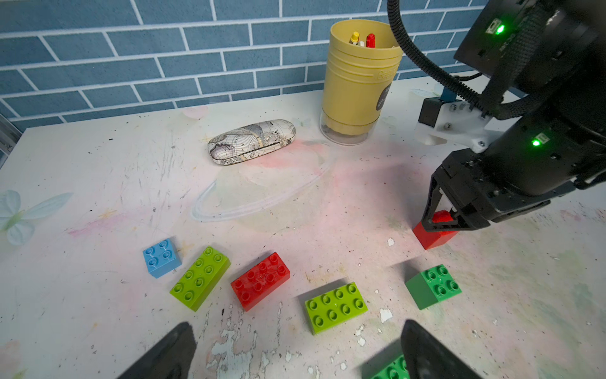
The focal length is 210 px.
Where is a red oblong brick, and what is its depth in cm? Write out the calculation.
Location: (261, 280)
Endpoints: (251, 268), (269, 293)
Span in the image = √((269 - 251)² + (293 - 268)²) = 31 px
True span ≈ 3.4 cm
Depth = focal length · true span / span in the image = 210 · 3.4 / 31 = 23.0 cm
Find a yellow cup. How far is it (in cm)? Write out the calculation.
Location: (355, 81)
Endpoints: (325, 78), (390, 86)
Span in the image = √((390 - 325)² + (86 - 78)²) = 65 px
True span ≈ 10.5 cm
Depth = focal length · true span / span in the image = 210 · 10.5 / 65 = 33.9 cm
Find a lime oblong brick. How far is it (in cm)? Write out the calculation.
Location: (336, 306)
Endpoints: (308, 318), (361, 296)
Span in the image = √((361 - 308)² + (318 - 296)²) = 57 px
True span ≈ 6.5 cm
Depth = focal length · true span / span in the image = 210 · 6.5 / 57 = 23.9 cm
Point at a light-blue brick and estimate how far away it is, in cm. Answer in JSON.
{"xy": [161, 257], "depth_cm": 26.1}
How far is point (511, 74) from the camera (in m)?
0.122
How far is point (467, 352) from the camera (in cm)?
23.2
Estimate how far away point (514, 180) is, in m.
0.174
